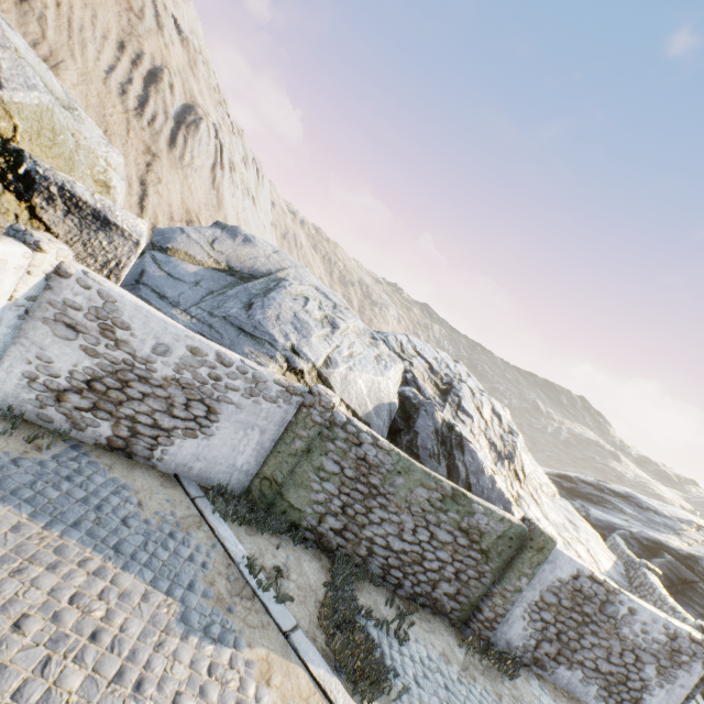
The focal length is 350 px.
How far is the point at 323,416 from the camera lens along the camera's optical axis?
7934 millimetres

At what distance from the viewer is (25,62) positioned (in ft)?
25.0

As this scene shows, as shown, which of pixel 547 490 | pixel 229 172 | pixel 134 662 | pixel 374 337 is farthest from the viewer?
pixel 229 172

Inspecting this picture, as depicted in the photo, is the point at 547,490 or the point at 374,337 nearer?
the point at 374,337

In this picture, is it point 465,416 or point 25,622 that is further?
point 465,416

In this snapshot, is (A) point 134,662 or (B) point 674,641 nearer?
(A) point 134,662

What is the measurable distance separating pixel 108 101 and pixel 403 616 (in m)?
33.5

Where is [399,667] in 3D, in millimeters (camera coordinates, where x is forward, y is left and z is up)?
(6570, -893, -5882)

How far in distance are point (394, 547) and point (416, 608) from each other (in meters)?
1.59

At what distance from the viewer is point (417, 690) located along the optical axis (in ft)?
20.8

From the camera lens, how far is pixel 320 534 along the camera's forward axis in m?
8.29

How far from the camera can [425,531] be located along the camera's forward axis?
8414 mm

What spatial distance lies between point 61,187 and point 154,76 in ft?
103

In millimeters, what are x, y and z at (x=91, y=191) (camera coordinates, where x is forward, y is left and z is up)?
(7461, 5514, 3392)

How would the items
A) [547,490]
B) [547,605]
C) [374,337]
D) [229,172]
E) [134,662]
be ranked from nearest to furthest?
[134,662] < [547,605] < [374,337] < [547,490] < [229,172]

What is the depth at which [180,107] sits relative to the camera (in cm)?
3097

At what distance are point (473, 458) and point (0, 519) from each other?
1086 cm

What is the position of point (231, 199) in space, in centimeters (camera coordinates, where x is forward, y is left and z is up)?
(3447, 1179, 1492)

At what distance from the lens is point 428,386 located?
16.5 m

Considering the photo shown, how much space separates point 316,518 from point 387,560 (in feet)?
6.64

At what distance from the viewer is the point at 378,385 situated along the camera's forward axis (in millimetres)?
11336

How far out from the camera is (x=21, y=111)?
7262 millimetres

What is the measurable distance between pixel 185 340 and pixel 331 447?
3902 millimetres
